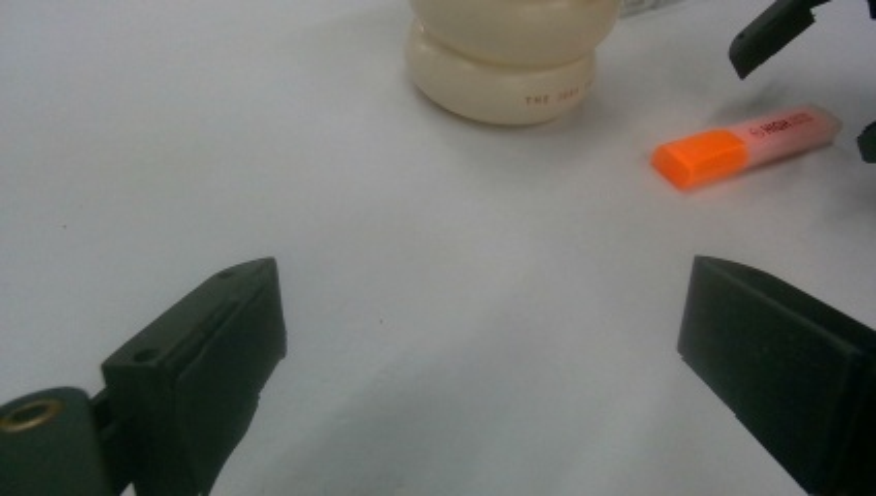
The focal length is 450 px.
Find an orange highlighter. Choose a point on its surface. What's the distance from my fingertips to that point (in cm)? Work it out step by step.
Where the fingertips would meet: pixel (476, 277), depth ≈ 11.4 cm
Orange highlighter: pixel (695, 160), depth ≈ 20.6 cm
Forward = object depth - fingertip depth = 20.6 - 11.4 = 9.2 cm
Right of the fingertips ≈ 10.9 cm
Down from the fingertips ≈ -4.8 cm
Straight-line distance = √(forward² + right² + down²) = √(9.2² + 10.9² + (-4.8)²) = 15.0 cm
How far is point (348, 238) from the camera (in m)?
0.175
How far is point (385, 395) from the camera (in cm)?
13.8
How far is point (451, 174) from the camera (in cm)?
20.4
